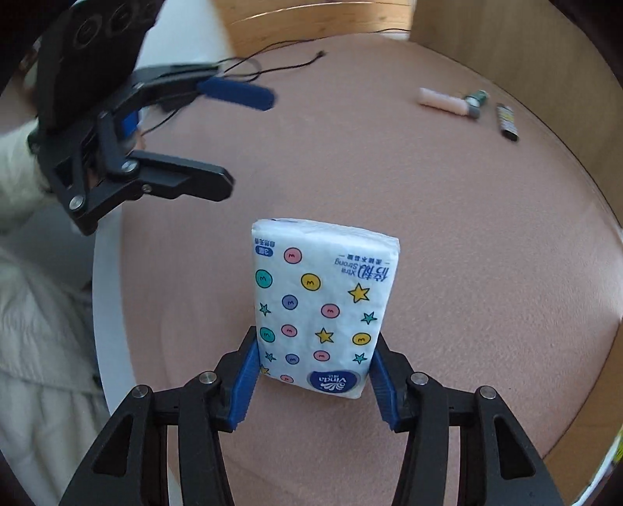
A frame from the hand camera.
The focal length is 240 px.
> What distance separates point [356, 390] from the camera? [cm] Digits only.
10.2
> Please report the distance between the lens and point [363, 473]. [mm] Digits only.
97
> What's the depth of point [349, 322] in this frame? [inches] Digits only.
3.5
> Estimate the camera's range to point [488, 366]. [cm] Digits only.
10.7
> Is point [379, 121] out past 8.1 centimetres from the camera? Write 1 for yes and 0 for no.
1
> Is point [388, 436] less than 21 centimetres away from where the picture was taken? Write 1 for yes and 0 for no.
1
